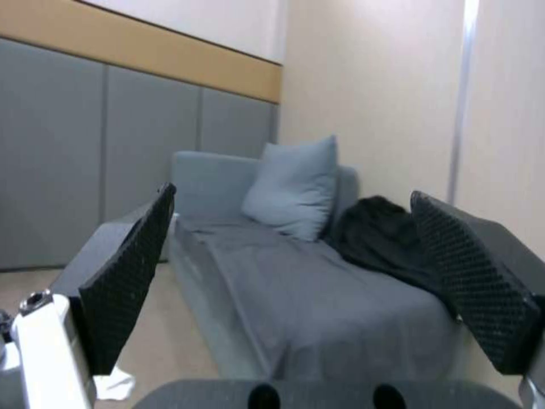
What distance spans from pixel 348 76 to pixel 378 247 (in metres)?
0.770

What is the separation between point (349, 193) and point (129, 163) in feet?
4.280

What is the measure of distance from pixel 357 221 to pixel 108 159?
1.432 m

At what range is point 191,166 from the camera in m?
1.664

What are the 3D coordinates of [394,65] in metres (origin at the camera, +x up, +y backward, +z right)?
(0.471, -1.233, 0.537)

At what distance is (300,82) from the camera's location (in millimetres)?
1810

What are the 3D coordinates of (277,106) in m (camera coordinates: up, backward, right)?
(0.567, -2.122, 0.032)

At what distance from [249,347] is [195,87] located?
1.499 metres

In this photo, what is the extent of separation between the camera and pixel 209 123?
1917 mm

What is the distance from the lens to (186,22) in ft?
5.962

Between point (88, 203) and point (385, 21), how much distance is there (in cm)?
174.4

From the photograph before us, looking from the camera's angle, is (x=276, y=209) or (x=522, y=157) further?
(x=276, y=209)

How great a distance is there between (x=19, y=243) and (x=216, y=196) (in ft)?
3.470

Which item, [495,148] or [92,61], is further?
[92,61]

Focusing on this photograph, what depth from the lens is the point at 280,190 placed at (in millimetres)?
1424

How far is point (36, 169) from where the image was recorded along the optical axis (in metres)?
1.473

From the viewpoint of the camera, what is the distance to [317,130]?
1661 mm

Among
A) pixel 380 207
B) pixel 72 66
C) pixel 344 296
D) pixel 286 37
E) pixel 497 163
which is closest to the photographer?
pixel 344 296

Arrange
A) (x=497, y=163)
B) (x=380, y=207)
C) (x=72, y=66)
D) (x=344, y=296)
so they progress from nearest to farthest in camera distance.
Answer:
(x=344, y=296), (x=497, y=163), (x=380, y=207), (x=72, y=66)

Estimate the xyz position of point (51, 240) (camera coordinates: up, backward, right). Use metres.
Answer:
(-0.143, -1.543, -1.245)

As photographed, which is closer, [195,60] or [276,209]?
[276,209]

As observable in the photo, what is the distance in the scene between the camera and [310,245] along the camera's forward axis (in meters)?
1.167

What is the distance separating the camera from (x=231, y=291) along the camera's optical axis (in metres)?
0.768
